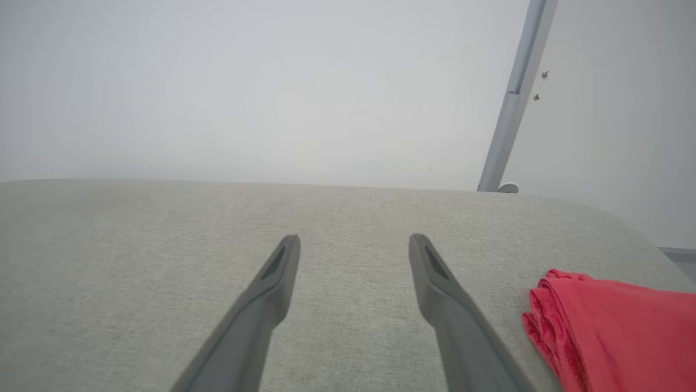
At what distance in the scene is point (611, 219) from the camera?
0.320 meters

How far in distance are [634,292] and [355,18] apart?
0.465m

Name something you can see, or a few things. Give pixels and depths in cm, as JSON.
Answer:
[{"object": "garment", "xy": [616, 332], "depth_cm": 15.7}, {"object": "grey slanted pole", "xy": [514, 98], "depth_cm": 47.8}]

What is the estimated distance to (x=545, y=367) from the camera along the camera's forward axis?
17.6cm

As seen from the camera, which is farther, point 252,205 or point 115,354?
point 252,205

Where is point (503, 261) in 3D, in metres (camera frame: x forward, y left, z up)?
(0.257, -0.150, -0.063)

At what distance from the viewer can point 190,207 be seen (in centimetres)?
33.9

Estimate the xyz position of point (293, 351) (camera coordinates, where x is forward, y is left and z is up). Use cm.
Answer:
(18.8, 3.9, -11.0)

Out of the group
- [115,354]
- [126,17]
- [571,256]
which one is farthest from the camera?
[126,17]

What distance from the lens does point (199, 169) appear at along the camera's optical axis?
1.930 ft

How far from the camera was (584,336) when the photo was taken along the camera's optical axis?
0.157m

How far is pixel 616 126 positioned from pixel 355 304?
2.013ft

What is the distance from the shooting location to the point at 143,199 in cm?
36.2

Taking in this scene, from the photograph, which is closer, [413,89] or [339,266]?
[339,266]

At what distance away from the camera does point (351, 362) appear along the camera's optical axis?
181 millimetres

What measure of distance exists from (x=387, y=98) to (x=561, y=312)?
1.359ft

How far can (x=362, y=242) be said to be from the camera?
27.8cm

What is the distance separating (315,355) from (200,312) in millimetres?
101
